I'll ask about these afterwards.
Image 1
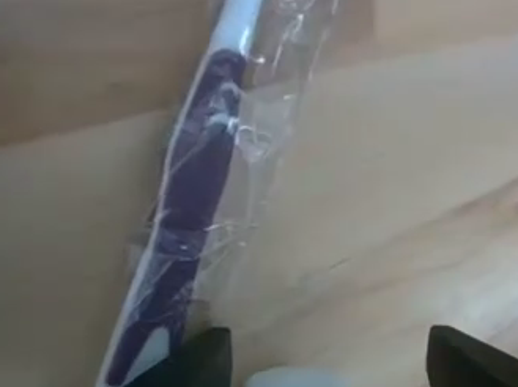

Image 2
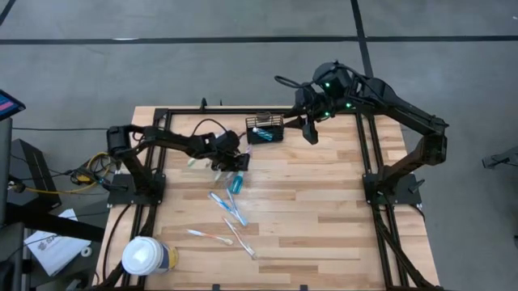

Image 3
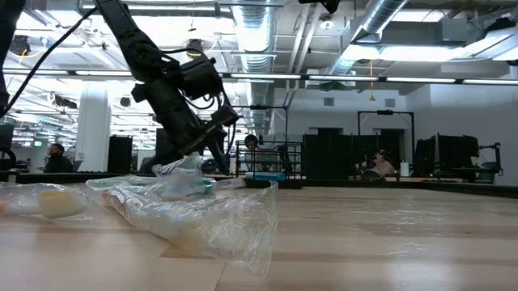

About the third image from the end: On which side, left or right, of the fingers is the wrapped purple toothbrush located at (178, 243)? left
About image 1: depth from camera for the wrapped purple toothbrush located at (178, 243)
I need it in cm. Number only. 9.3
